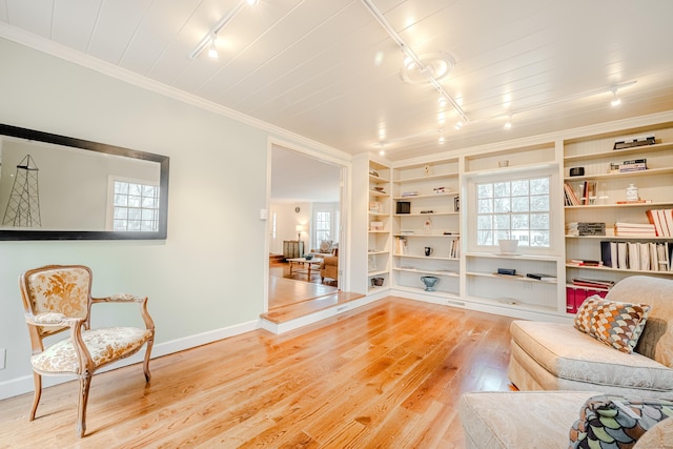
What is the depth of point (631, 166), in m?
3.004
